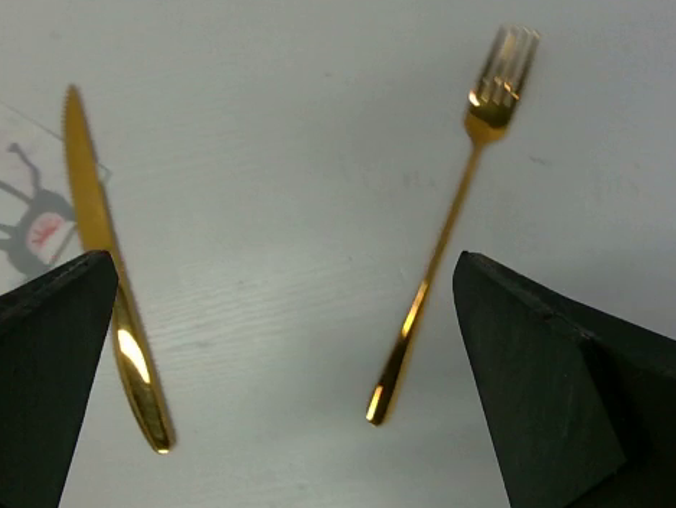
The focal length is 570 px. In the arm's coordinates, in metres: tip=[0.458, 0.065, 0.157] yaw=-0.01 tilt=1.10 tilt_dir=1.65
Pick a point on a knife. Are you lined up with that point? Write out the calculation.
Knife: at (92, 207)
Where the gripper would land if lowered vertically: (336, 292)
Gap right in the picture ≈ -0.138 m
Gap up in the picture ≈ 0.049 m
Picture right, in the arm's axes = (cos(yaw), sin(yaw)) = (cos(-0.01), sin(-0.01)) = (1.000, -0.010)
Picture up, in the arm's axes = (-sin(yaw), cos(yaw)) = (0.010, 1.000)
Move = gap right × picture right + gap up × picture up = -0.138 × (1.000, -0.010) + 0.049 × (0.010, 1.000) = (-0.138, 0.050) m
New position = tip + move = (0.458, 0.065) + (-0.138, 0.050) = (0.320, 0.115) m
Length of the move = √((-0.138)² + 0.050²) = 0.147 m
Lined up (within 0.02 m)? 0.147 ≥ 0.02, so no
